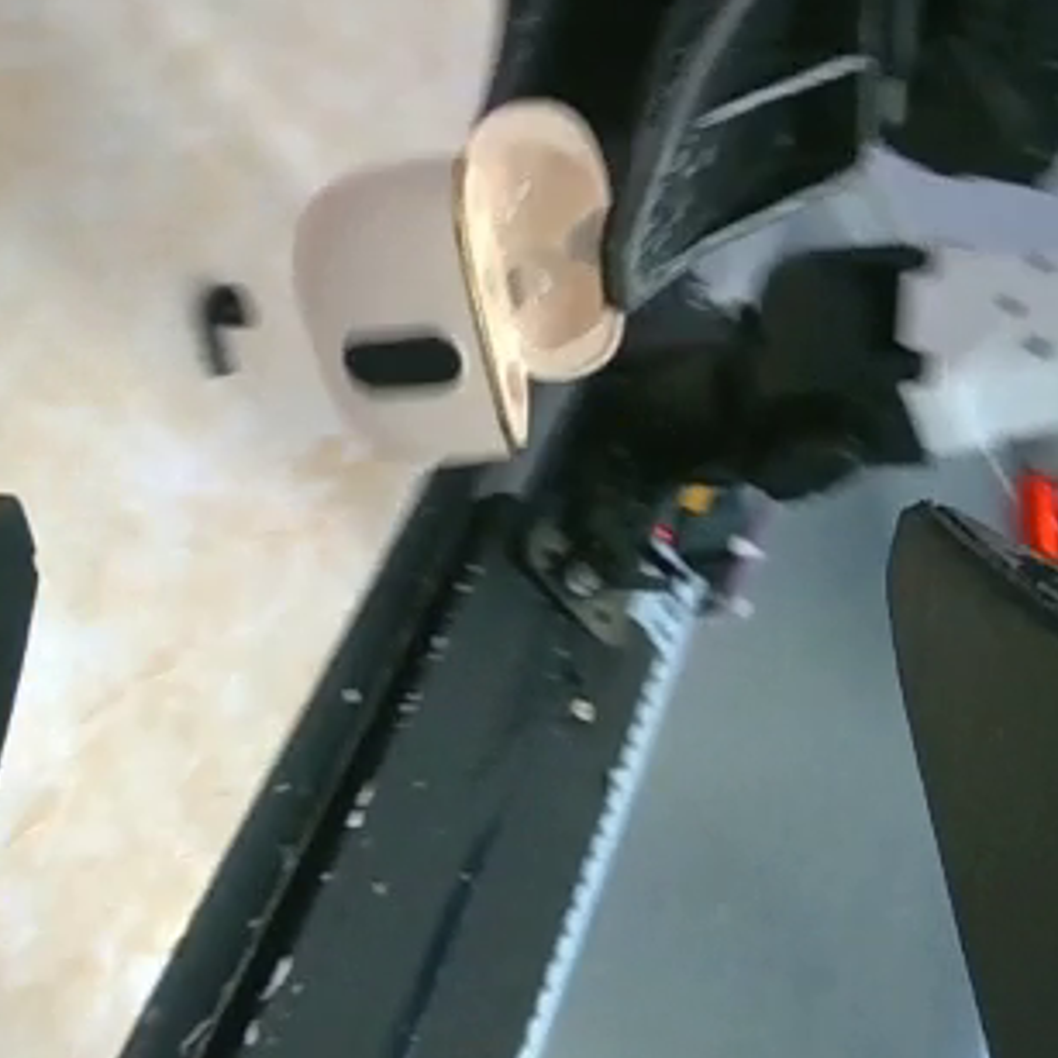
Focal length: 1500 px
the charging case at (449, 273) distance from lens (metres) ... 0.23
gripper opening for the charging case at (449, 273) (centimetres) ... 5
